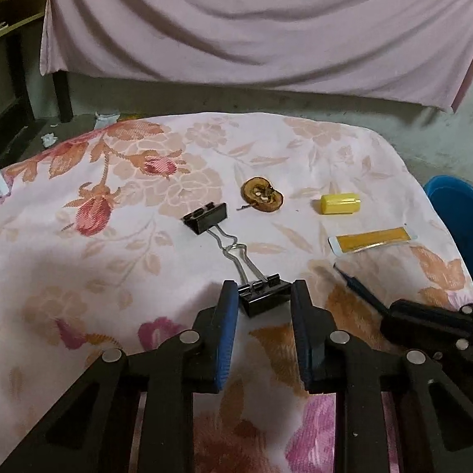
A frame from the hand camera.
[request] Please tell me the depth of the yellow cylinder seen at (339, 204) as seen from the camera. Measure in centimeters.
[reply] Around 19.1 cm.
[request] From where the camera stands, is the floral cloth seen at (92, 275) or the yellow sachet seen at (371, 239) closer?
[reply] Closer: the floral cloth
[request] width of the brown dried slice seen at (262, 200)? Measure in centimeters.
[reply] About 3.1 cm across.
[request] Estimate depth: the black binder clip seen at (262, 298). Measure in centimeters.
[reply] Close to 11.8 cm.
